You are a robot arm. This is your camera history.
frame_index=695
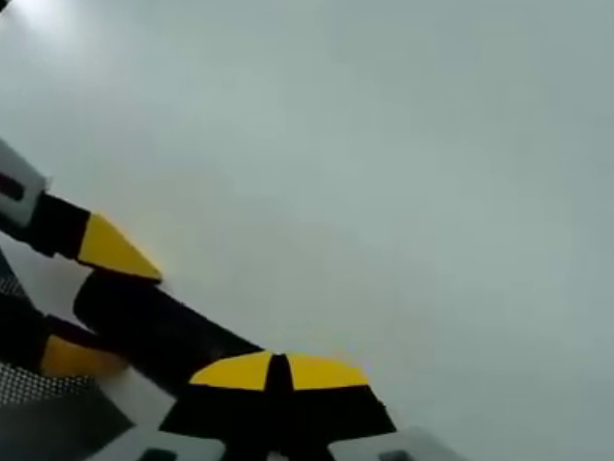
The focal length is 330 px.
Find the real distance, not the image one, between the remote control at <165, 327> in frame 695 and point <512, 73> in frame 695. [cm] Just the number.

24.9

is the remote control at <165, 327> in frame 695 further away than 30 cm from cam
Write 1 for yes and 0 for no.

0

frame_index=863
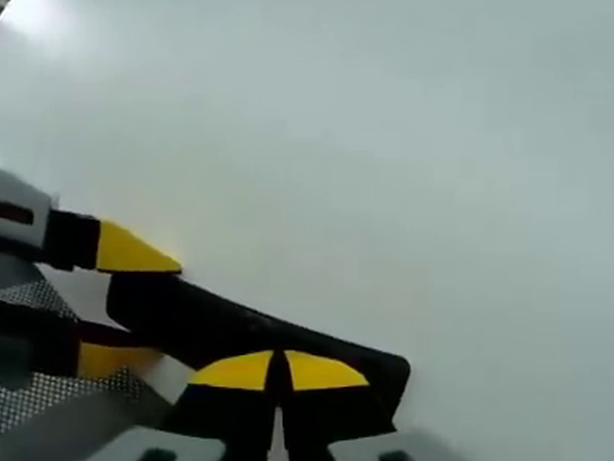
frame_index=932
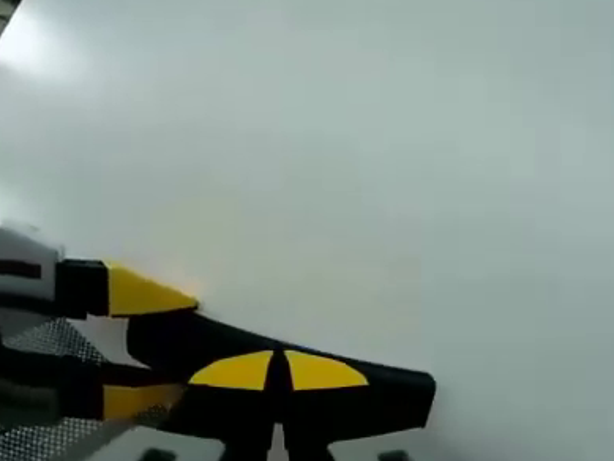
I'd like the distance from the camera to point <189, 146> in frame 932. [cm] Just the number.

17.6

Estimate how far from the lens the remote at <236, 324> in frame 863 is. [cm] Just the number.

14.0

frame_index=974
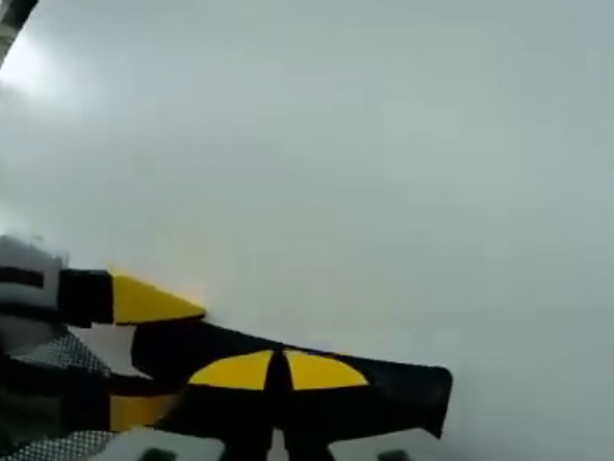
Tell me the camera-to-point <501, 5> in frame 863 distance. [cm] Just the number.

14.0

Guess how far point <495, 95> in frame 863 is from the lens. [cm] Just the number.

13.8

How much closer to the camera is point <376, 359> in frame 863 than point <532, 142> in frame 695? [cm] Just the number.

3.7

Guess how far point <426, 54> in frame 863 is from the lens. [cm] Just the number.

14.8

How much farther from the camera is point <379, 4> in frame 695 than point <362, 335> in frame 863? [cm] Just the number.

5.6

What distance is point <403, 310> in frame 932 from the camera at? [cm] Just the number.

13.5

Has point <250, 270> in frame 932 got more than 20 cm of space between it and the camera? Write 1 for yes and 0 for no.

0

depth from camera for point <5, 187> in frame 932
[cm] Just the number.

25.4

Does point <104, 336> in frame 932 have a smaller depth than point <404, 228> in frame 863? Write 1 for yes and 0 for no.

0

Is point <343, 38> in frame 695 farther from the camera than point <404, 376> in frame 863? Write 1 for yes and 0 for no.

1

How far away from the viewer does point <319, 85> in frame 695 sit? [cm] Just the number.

17.8

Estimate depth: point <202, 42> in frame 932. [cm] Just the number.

18.4

